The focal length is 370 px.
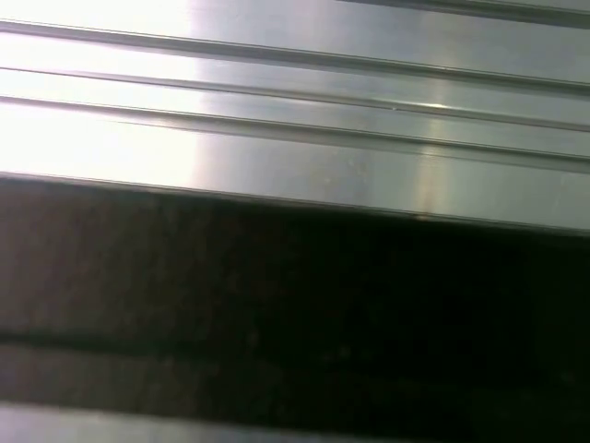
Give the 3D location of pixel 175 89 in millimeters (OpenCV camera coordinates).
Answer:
(-62, -71, 190)

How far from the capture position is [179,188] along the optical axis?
0.617 ft

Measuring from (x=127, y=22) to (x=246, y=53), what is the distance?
0.063m

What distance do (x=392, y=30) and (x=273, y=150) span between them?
8.7cm

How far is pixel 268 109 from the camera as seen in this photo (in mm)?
191

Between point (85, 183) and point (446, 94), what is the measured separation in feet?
0.631

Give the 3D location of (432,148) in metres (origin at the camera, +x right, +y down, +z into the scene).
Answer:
(0.073, -0.041, 0.192)

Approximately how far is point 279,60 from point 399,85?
0.063 metres

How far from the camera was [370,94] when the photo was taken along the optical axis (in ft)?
0.620

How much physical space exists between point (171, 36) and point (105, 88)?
4.4cm

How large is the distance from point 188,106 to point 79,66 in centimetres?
6.0

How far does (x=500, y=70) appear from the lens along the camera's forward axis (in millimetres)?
187

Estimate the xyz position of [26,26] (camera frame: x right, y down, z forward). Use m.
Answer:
(-0.138, -0.103, 0.186)

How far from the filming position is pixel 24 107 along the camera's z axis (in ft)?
0.619

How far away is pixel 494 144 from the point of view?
0.190 meters

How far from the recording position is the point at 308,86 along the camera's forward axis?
18.9 centimetres

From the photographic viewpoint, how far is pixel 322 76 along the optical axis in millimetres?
188

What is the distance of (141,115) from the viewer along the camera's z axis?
190 mm
